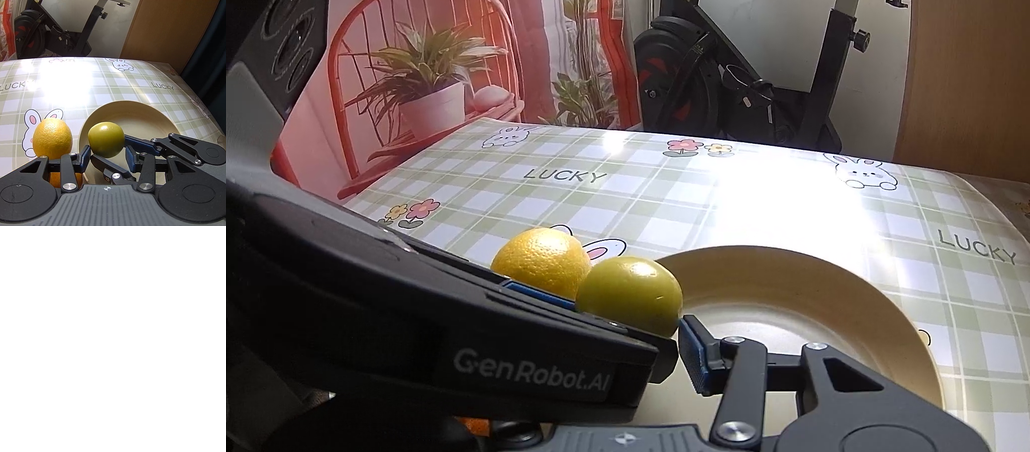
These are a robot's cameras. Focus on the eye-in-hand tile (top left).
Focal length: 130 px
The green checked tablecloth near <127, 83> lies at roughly 13 in from the camera.
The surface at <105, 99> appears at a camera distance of 11 in.
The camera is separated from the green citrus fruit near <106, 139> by 5 in.
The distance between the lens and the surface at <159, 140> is 6 in.
